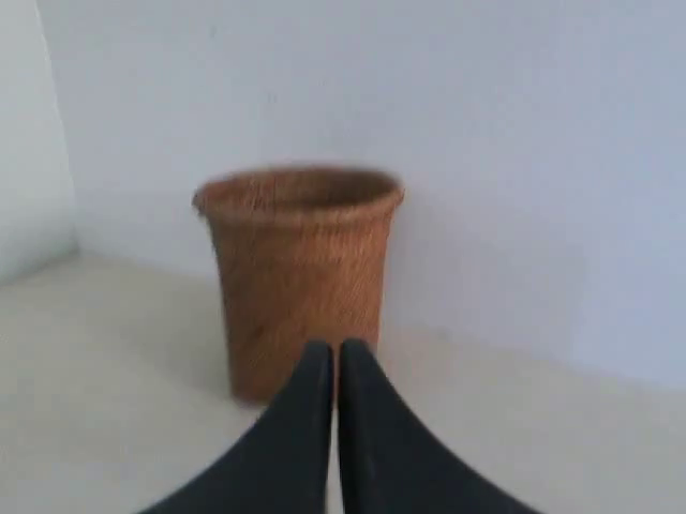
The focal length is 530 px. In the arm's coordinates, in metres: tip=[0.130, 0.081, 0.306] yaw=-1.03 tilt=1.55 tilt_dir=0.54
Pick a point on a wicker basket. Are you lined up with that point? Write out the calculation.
Wicker basket: at (298, 230)
Spot straight below the gripper: below the image
Gap right in the image ≈ -0.044 m
Gap up in the image ≈ 0.403 m
Image right, in the arm's axes = (cos(yaw), sin(yaw)) = (cos(-1.03), sin(-1.03)) = (0.515, -0.857)
Image up, in the arm's axes = (-sin(yaw), cos(yaw)) = (0.857, 0.515)
Move = gap right × image right + gap up × image up = -0.044 × (0.515, -0.857) + 0.403 × (0.857, 0.515) = (0.323, 0.245) m
Target = tip + move = (0.130, 0.081) + (0.323, 0.245) = (0.453, 0.326) m
Distance to move = √(0.323² + 0.245²) = 0.405 m
Lined up (within 0.02 m)? 0.405 ≥ 0.02, so no
